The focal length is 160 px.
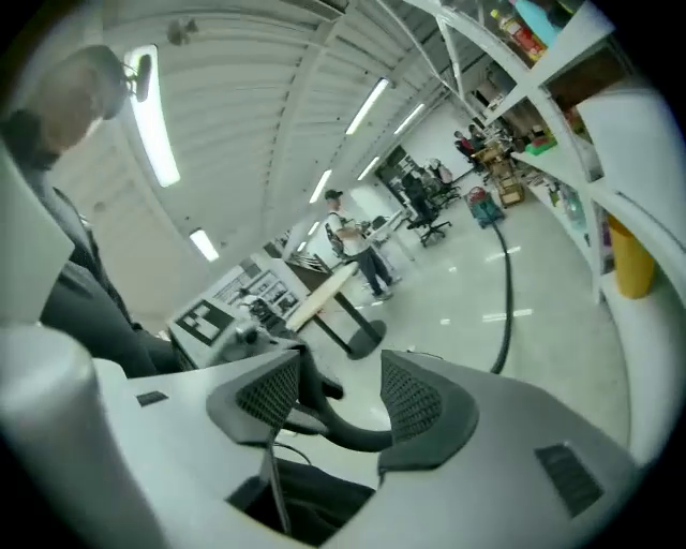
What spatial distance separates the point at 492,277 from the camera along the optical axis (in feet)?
3.631

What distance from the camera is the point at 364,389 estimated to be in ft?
3.930

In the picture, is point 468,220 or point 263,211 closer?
point 468,220

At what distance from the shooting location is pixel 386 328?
175.1cm

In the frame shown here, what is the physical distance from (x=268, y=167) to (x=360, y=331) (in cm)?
324.5

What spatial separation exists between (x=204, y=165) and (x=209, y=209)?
0.897 m

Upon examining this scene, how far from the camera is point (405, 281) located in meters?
2.334

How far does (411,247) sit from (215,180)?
3836 millimetres

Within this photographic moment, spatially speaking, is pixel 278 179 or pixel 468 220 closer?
pixel 468 220

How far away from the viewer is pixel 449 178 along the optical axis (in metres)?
3.225

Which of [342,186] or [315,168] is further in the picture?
[342,186]

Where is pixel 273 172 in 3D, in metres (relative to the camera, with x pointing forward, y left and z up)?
(2.678, 1.270, 1.905)

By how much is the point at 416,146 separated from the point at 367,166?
242.0 cm

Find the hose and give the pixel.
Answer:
(508,301)

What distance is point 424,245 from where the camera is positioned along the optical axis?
2833 mm

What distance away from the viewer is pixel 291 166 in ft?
10.056

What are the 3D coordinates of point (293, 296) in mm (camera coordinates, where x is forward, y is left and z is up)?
(4677, 1409, -721)

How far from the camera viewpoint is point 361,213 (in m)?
5.403
